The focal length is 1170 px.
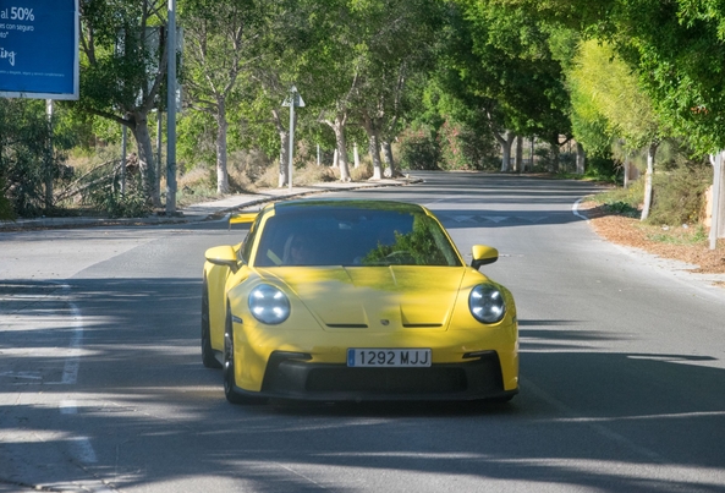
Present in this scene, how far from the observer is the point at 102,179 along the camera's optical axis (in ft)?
102

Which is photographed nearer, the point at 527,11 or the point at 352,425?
the point at 352,425

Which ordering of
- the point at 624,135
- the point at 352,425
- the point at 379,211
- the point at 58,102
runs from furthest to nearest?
1. the point at 58,102
2. the point at 624,135
3. the point at 379,211
4. the point at 352,425

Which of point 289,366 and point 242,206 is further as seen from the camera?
point 242,206

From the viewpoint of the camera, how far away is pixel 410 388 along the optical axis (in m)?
7.26

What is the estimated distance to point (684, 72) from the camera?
14.5m

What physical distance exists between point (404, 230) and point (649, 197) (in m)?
25.3

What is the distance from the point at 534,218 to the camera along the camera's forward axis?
1308 inches

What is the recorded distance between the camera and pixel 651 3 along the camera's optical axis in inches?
590

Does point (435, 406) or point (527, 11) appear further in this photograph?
point (527, 11)

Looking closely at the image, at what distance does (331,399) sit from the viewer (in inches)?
283

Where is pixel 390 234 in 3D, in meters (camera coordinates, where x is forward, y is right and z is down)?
(8.57, 0.21, -0.09)

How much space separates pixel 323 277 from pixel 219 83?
3876 cm

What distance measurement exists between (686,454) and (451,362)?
4.99 feet

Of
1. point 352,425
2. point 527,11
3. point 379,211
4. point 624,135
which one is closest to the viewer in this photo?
point 352,425

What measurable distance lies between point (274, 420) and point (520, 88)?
66.2m

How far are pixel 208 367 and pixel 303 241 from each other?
4.82 feet

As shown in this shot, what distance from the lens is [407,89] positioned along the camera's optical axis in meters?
65.6

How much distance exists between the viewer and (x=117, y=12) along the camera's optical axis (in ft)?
103

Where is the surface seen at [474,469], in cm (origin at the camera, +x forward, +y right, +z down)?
(608, 59, 116)

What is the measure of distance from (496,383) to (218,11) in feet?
112

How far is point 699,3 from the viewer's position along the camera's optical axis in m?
13.4

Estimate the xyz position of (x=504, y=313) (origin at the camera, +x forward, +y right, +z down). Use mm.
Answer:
(7509, 915, 434)
